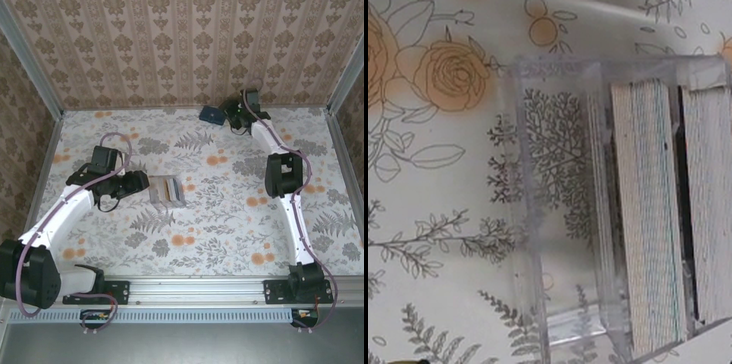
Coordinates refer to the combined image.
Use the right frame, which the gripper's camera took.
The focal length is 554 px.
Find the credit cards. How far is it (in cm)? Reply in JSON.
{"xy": [659, 213], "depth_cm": 17.3}
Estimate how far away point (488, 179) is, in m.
0.216
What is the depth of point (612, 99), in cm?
17.5
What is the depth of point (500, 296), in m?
0.221
